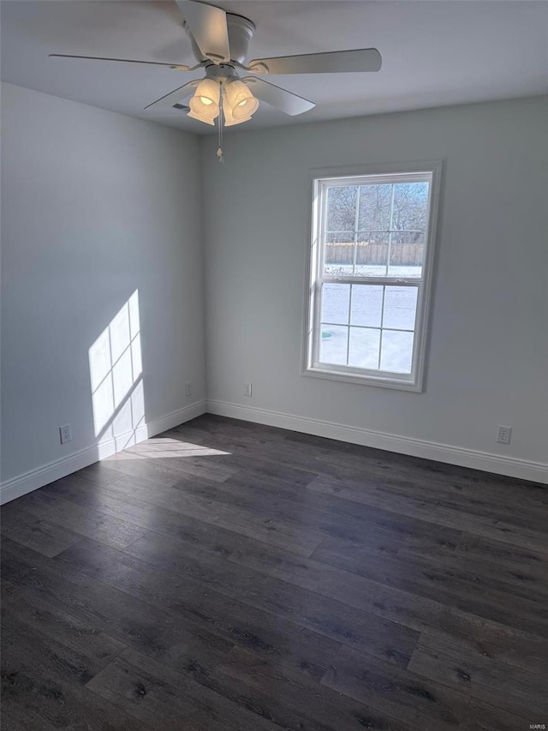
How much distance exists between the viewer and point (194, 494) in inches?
124

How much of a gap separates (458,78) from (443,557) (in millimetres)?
2621

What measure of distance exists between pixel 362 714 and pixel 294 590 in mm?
657

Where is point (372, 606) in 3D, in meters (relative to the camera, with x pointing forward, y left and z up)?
(2.19, -0.45, -1.11)

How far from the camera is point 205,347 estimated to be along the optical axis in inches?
183

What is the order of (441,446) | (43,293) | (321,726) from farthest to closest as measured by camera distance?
1. (441,446)
2. (43,293)
3. (321,726)

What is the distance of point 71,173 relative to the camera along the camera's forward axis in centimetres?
314

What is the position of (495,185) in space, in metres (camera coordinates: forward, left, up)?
(3.17, -1.49, 1.21)

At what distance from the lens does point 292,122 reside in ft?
12.0

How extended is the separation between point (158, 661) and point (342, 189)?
3373mm

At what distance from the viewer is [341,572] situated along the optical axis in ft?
7.90

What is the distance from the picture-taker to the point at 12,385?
9.66 feet

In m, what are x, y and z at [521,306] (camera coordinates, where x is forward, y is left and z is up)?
(3.21, -1.68, 0.40)

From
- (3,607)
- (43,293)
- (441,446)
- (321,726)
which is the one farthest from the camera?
(441,446)

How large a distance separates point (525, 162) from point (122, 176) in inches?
110

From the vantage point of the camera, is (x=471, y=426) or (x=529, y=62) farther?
(x=471, y=426)

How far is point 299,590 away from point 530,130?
3071mm

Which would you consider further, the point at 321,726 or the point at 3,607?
the point at 3,607

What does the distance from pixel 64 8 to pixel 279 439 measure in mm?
3157

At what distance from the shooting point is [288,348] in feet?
13.7

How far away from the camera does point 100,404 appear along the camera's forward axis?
3.57m

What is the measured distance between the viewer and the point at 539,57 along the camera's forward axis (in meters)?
2.30
